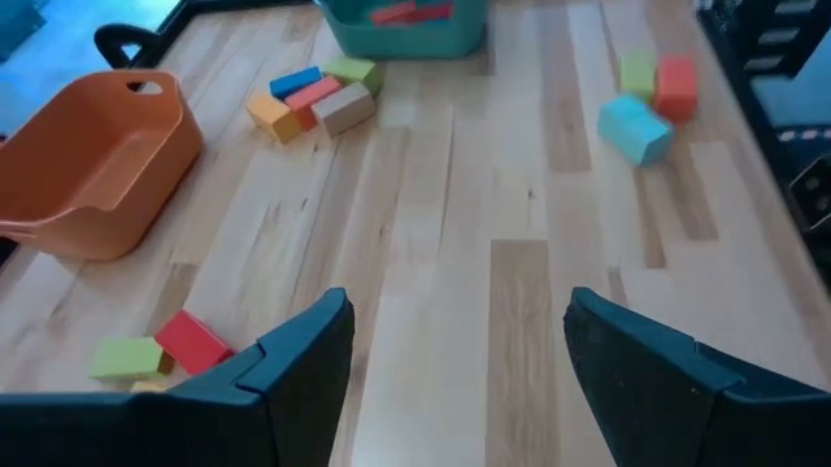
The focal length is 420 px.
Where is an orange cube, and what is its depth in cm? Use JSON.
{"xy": [677, 82], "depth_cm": 39.5}
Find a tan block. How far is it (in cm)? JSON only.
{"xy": [344, 109], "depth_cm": 45.1}
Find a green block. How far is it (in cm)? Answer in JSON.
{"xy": [131, 358], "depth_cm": 32.8}
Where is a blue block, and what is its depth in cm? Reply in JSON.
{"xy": [287, 84], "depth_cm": 48.3}
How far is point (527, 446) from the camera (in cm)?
26.9
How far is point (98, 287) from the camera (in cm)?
39.4
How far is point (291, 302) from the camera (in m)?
0.35
